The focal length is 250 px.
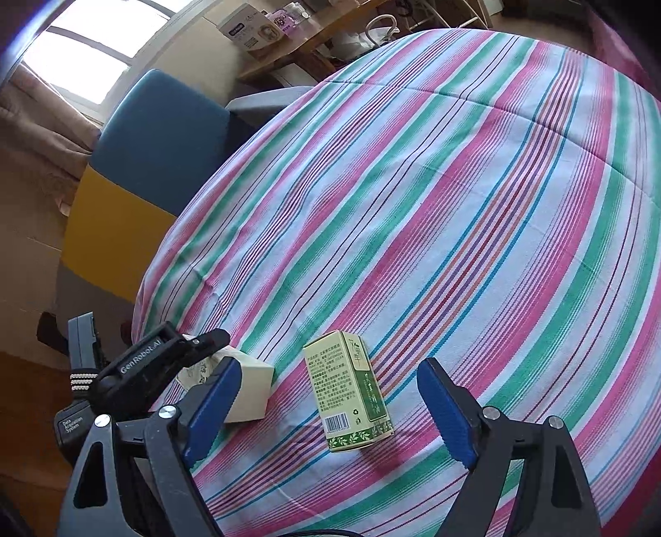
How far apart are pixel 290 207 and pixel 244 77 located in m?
0.873

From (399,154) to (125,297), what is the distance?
3.231 feet

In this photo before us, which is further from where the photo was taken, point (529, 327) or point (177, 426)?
point (529, 327)

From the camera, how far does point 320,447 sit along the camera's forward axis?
0.166 meters

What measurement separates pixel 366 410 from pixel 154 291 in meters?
0.349

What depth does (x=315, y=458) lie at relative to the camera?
0.164 metres

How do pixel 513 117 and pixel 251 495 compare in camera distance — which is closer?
pixel 513 117

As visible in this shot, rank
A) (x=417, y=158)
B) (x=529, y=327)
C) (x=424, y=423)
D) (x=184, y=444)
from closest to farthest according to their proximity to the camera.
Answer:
(x=184, y=444) < (x=529, y=327) < (x=424, y=423) < (x=417, y=158)

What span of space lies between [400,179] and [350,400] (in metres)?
0.167

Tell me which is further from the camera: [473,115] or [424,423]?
[473,115]

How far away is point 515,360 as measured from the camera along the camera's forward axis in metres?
0.111

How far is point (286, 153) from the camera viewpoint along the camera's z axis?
0.952 ft

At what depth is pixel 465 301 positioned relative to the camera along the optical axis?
0.139m

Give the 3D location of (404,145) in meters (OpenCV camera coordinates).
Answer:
(0.067, -0.128, 0.195)

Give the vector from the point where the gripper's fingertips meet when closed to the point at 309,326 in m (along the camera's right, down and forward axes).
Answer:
(-0.017, -0.006, 0.074)

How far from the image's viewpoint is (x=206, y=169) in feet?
2.187

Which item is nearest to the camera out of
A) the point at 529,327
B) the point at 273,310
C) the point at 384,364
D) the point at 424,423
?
the point at 529,327

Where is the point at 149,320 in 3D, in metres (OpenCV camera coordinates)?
(-0.286, 0.052, 0.331)

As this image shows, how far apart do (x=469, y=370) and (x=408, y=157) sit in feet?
0.565

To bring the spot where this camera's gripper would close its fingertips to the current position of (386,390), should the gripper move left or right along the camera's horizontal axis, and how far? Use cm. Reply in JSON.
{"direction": "right", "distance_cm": 3.6}

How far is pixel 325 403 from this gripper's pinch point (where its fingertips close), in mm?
35

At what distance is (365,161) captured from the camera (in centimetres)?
21.4

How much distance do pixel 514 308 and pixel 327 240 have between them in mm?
154

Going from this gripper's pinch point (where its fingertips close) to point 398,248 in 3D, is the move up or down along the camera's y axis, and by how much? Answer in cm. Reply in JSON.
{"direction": "up", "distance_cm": 6.5}

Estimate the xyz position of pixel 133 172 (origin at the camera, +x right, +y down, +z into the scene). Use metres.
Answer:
(-0.604, -0.359, 0.552)

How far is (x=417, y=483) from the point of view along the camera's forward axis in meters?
0.119

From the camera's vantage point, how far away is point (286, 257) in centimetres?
23.7
